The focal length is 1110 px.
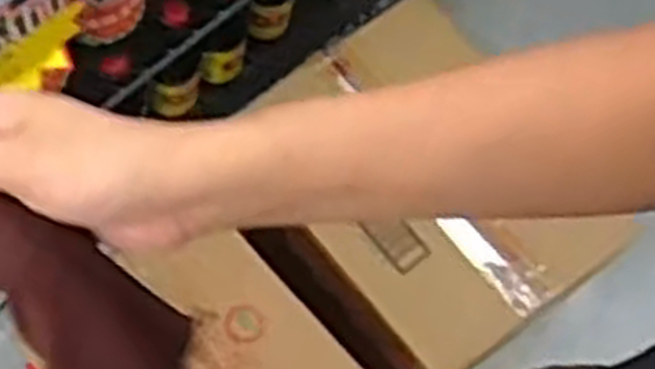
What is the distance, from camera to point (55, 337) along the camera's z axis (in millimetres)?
443

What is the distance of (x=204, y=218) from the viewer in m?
0.424

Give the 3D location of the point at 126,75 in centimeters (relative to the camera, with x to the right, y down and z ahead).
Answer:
(-20.5, -11.2, 112.3)

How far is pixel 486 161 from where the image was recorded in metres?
0.429

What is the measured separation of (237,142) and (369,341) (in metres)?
0.859

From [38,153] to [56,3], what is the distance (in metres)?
0.338

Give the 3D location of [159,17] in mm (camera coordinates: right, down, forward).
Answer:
(-178, -177, 1170)

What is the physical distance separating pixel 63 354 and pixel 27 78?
1.240 feet

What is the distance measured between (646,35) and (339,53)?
85.3 cm

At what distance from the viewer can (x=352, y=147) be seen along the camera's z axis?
1.381 ft

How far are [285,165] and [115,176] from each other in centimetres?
6.4

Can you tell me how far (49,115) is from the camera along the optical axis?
413 mm

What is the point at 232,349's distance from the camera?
1113 mm

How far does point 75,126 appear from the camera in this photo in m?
0.409

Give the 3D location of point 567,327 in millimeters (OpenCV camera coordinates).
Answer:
(280, 171, 1367)

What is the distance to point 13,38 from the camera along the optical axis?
2.358 ft

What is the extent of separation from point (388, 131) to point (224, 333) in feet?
2.370

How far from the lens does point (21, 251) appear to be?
42.3 cm
